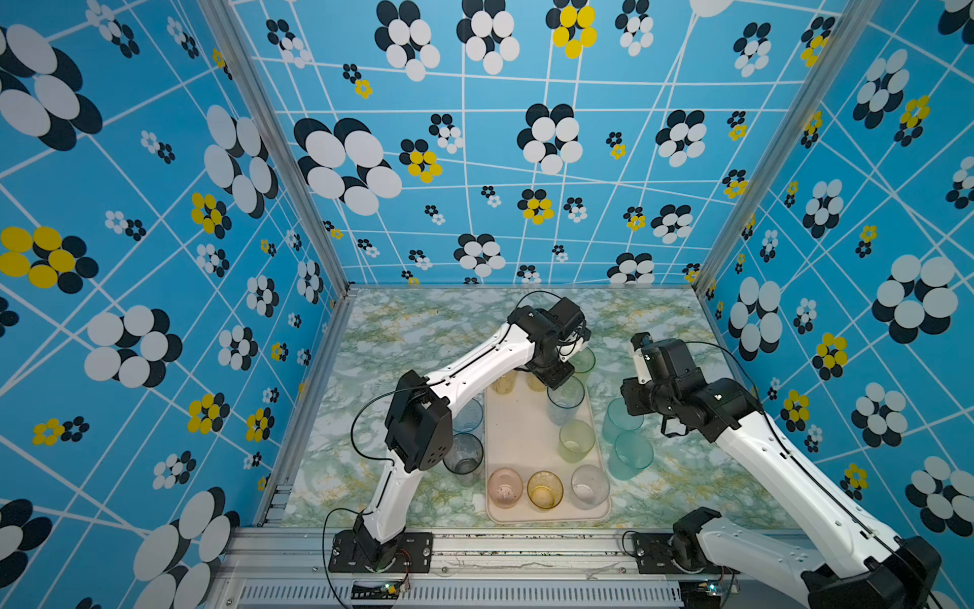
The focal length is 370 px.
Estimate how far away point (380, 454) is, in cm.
88.6
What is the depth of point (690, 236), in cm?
112.3
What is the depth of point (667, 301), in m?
1.190
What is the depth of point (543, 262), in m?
1.209
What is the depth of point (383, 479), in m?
0.594
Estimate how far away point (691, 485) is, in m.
0.835
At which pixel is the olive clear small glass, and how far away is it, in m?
(545, 491), 0.826 m
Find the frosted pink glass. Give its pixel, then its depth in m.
(505, 485), 0.831 m
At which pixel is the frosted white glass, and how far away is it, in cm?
(589, 488), 82.4 cm
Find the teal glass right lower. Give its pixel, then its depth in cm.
(633, 452), 82.8 cm
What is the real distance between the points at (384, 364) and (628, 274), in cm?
82.4
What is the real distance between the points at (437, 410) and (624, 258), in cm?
91.0
